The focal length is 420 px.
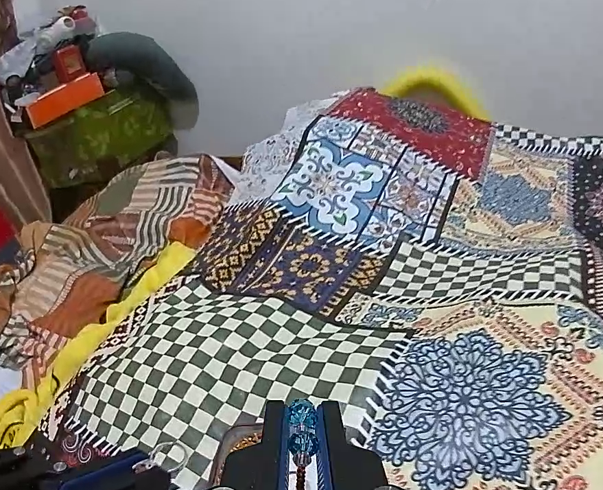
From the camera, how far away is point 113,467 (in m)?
0.166

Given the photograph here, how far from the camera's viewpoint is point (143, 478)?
0.166 meters

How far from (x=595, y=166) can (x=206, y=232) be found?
754 mm

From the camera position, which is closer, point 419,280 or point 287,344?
point 287,344

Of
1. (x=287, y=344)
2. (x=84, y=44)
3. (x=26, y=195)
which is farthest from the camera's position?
(x=26, y=195)

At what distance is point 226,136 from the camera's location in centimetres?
167.7

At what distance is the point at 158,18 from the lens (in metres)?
1.432

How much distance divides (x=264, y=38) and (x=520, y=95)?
0.854m

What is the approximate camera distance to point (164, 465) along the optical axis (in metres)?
0.256

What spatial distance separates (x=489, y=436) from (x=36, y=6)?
7.639ft

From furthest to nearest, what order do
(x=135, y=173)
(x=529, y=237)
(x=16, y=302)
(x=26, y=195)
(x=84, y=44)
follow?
1. (x=26, y=195)
2. (x=84, y=44)
3. (x=135, y=173)
4. (x=16, y=302)
5. (x=529, y=237)

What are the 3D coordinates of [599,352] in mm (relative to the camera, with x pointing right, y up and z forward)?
(212, -67, 240)

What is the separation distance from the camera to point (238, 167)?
37.52 inches

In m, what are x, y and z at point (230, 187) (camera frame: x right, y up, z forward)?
(-0.163, 0.134, 0.967)

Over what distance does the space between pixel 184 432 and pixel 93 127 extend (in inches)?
53.26

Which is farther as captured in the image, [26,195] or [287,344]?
[26,195]

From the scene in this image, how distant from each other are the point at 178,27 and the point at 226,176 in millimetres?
889

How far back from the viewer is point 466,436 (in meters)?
0.230

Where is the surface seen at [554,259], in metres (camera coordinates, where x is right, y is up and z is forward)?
(0.248, -0.005, 0.364)

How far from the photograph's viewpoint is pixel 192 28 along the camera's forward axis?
1.416 meters

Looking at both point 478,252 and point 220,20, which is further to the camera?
point 220,20

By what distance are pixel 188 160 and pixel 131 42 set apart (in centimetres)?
69.6

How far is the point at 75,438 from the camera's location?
304 millimetres
